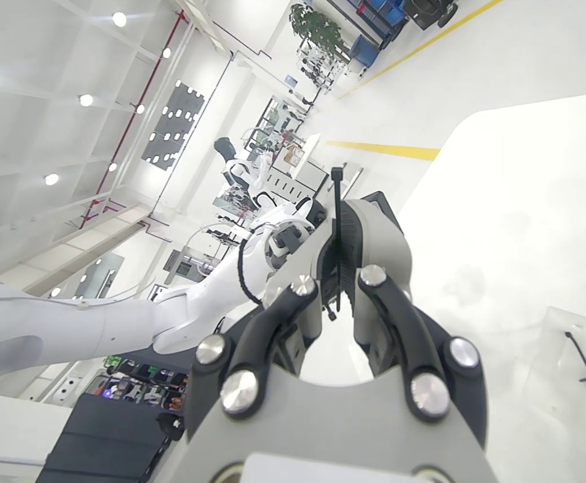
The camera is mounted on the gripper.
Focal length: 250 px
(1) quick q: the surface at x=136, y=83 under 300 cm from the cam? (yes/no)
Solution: no
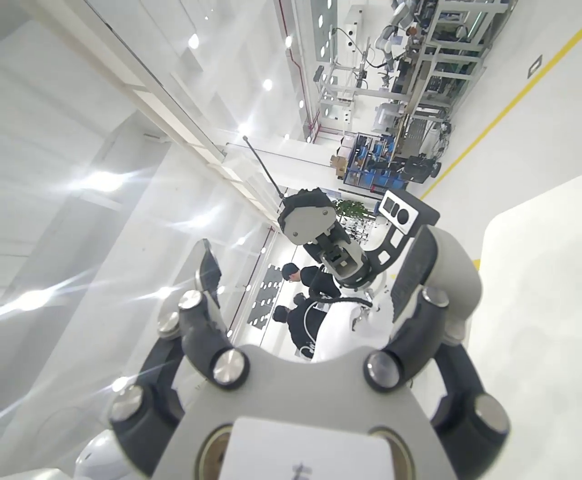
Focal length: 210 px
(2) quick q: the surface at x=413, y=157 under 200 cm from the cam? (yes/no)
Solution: no
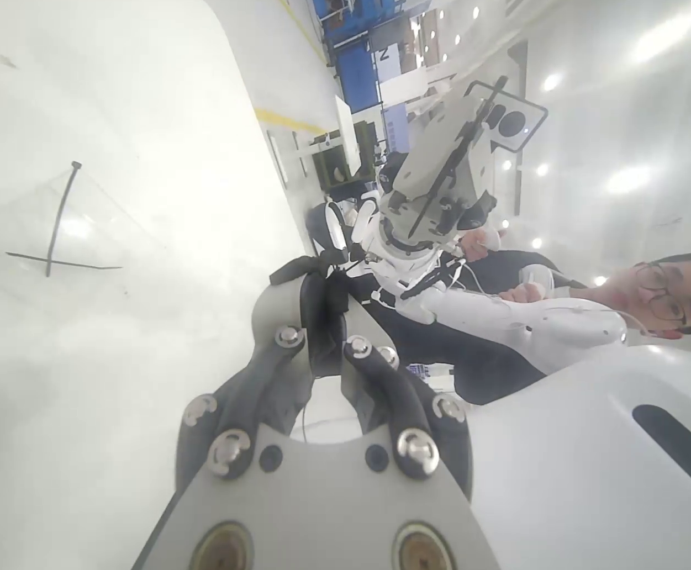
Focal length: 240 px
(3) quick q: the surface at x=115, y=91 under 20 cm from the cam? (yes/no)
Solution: no
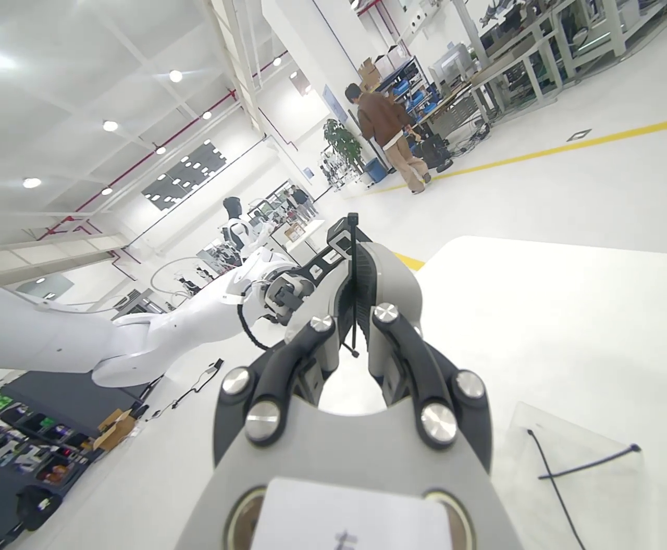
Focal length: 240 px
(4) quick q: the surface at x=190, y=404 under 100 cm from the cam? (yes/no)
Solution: no
